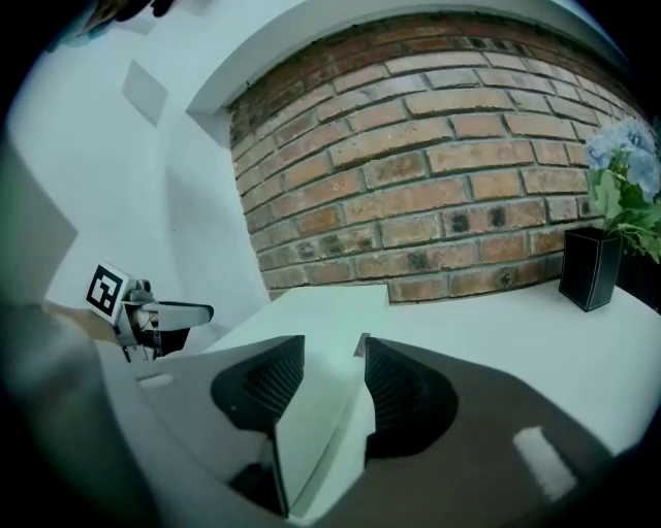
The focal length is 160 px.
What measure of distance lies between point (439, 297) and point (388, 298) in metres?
0.103

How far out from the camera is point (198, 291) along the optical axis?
11.67 inches

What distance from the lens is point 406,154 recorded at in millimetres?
231

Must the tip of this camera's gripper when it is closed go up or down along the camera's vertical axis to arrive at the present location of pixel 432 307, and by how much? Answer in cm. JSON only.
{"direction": "down", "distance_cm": 3.8}

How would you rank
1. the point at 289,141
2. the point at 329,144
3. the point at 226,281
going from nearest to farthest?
the point at 329,144 → the point at 289,141 → the point at 226,281

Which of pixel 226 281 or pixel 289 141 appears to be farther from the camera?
pixel 226 281

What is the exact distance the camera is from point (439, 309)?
256mm

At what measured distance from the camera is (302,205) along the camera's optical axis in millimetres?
334

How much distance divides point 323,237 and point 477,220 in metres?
0.299

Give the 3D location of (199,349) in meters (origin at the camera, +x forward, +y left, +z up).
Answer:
(0.276, 0.322, -0.210)

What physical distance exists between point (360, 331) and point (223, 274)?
14.53 inches

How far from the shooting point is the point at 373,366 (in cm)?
8.6

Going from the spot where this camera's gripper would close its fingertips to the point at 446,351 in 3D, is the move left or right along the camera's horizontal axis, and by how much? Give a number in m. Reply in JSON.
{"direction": "right", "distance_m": 0.164}

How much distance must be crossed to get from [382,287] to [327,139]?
31.6 cm

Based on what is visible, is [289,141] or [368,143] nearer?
[368,143]

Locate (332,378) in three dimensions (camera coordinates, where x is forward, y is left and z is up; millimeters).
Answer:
(123, 2, -107)

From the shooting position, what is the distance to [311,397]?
0.350ft

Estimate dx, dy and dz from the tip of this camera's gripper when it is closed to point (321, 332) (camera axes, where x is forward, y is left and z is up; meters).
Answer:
(0.089, 0.010, -0.041)

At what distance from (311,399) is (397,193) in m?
0.311

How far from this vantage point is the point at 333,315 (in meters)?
0.230

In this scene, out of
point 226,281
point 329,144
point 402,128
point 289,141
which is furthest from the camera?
point 226,281

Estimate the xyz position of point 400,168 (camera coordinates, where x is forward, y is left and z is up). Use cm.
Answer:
(24.2, -11.6, 16.5)

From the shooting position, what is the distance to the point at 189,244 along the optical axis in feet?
0.944

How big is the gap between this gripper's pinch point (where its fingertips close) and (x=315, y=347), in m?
0.081

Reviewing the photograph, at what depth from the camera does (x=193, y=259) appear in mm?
294

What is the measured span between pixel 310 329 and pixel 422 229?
250 millimetres

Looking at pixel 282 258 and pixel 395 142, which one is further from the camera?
pixel 282 258
